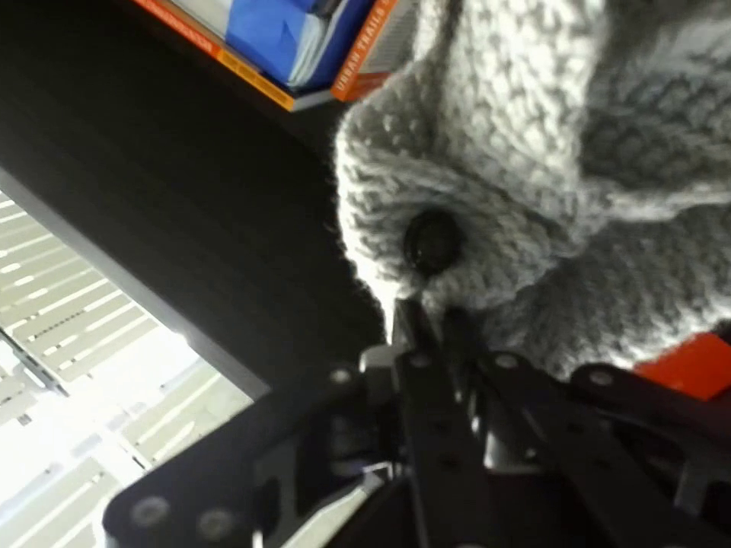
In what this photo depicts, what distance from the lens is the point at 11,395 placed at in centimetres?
319.4

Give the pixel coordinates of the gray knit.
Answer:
(528,144)

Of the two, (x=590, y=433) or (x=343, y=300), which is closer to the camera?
(x=590, y=433)

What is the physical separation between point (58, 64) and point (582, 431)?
63.7 centimetres

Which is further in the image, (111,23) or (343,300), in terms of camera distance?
(111,23)

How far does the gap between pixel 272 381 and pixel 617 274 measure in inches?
12.62

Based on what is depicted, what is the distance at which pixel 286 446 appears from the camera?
3.86 inches

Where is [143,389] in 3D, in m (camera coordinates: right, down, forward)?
(-1.520, 0.791, 3.734)

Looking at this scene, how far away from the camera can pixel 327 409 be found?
0.11 m

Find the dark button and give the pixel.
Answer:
(433, 242)

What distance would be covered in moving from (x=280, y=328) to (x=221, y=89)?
358 mm

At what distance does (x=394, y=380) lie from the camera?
0.13 m

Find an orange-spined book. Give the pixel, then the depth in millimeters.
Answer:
[367,49], 409 millimeters

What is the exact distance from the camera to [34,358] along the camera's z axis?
11.165 ft

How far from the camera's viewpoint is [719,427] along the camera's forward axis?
0.11 meters

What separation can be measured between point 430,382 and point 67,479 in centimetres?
370.1

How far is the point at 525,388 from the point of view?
0.384 ft

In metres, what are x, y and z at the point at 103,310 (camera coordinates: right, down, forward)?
(-1.865, 0.263, 3.862)

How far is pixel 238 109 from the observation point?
2.182 feet

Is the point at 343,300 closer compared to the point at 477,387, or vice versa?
the point at 477,387
